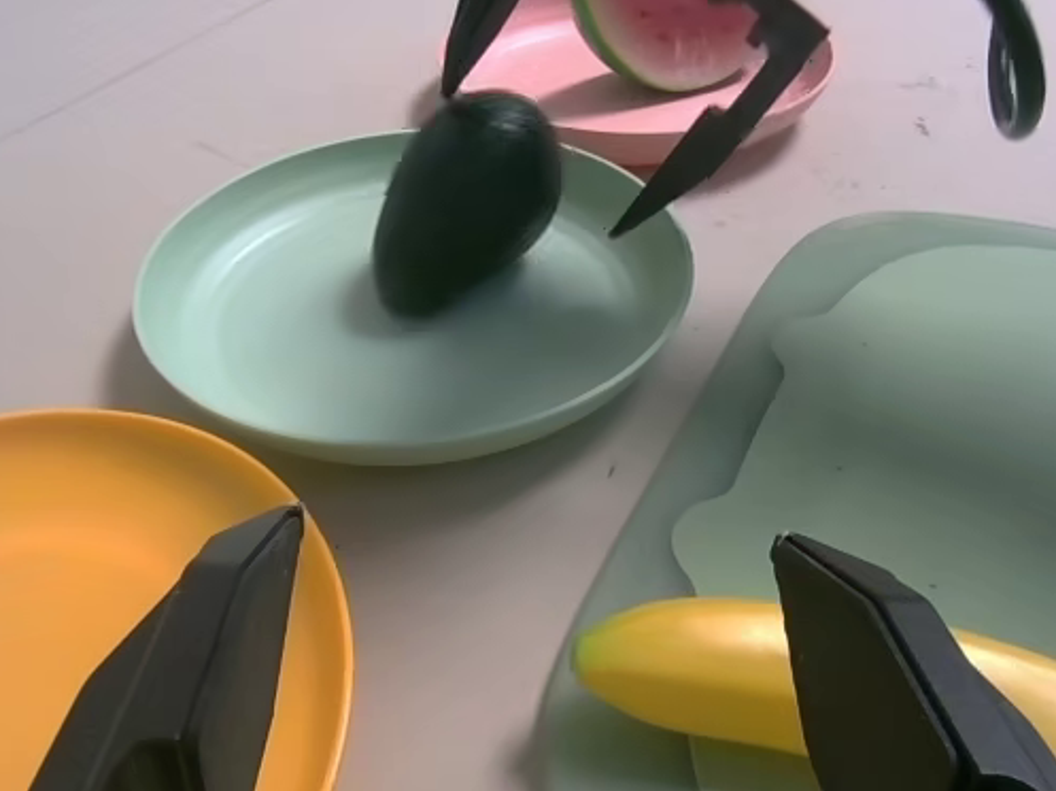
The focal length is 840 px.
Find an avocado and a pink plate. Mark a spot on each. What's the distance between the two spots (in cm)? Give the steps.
Avocado: pixel (472, 198), depth ≈ 29.6 cm
Pink plate: pixel (551, 56), depth ≈ 46.9 cm
Offset across the image ≈ 15.1 cm
Depth offset = 46.9 − 29.6 = 17.3 cm
Total distance = √(offset across the image² + depth offset²) = √(15.1² + 17.3²) = 23.0 cm
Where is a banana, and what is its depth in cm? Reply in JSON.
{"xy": [697, 666], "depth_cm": 18.0}
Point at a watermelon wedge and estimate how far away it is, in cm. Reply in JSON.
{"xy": [666, 39], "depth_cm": 40.8}
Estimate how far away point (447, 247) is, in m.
0.304
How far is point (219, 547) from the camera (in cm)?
10.6
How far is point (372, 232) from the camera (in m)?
0.351
